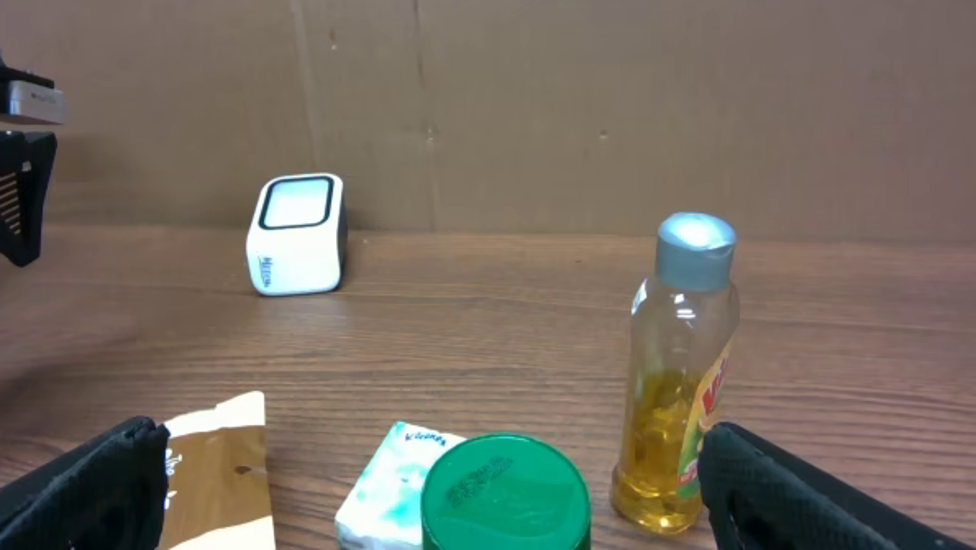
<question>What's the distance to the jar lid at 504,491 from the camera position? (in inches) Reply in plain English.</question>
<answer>Approximately 8.2 in.</answer>
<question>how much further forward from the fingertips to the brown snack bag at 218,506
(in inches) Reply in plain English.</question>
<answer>That'd be 3.6 in.</answer>
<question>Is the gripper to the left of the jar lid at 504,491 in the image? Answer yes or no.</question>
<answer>yes</answer>
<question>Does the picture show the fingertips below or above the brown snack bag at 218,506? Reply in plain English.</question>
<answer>In the picture, the fingertips are above the brown snack bag at 218,506.</answer>
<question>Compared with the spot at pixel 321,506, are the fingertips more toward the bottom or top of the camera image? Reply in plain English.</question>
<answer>The fingertips are nearer the top of the camera image than the spot at pixel 321,506.</answer>
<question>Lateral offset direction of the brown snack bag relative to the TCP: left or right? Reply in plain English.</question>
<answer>Pretty sure it's left.</answer>
